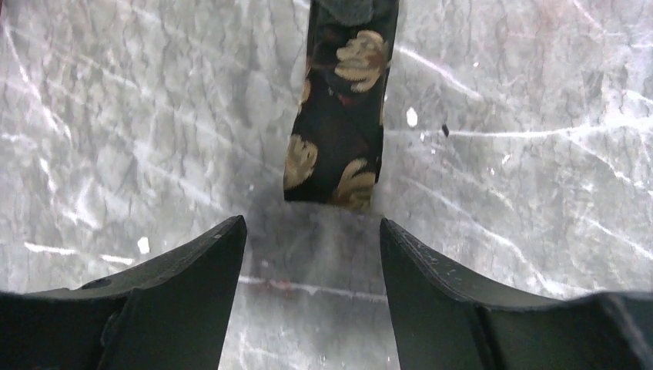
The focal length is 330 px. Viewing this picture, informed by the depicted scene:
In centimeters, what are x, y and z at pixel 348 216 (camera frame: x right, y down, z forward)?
(1.1, 1.4, 15.5)

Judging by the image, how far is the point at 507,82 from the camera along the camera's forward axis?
15.2 centimetres

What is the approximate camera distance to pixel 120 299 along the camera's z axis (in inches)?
2.38

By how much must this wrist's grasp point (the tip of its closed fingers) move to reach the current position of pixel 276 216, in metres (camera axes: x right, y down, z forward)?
(-0.017, -0.003, 0.008)

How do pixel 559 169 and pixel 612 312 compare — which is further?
pixel 559 169

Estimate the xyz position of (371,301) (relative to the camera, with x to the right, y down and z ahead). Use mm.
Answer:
(21, 53, 154)

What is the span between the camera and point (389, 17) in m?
0.146

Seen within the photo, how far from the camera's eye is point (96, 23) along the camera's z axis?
0.545ft

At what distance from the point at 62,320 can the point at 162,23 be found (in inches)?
6.29

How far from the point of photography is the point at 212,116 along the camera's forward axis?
0.161 m

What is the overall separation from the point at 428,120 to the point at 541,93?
0.053m

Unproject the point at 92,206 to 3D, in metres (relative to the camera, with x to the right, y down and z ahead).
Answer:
(-0.116, 0.010, 0.164)

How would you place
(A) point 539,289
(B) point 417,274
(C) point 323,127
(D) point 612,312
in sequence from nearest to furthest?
1. (D) point 612,312
2. (B) point 417,274
3. (C) point 323,127
4. (A) point 539,289

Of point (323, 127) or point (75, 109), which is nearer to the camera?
point (323, 127)

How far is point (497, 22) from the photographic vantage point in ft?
0.500

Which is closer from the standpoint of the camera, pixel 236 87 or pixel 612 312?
pixel 612 312

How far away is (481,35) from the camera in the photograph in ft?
0.502

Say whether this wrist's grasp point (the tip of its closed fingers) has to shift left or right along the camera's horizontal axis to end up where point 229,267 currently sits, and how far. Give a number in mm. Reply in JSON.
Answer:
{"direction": "left", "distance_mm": 30}

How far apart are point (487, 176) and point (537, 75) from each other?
0.052 meters

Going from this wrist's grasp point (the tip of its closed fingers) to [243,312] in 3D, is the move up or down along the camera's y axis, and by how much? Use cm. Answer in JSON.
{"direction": "down", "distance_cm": 4.2}

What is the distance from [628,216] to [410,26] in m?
0.130

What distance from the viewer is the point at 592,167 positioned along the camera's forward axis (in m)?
0.148

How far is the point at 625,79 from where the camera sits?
148 mm

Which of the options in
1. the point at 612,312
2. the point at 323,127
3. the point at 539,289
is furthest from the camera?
the point at 539,289

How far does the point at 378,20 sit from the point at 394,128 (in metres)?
0.047

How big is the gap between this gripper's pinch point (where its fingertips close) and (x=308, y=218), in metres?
0.008

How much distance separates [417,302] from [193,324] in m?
0.062
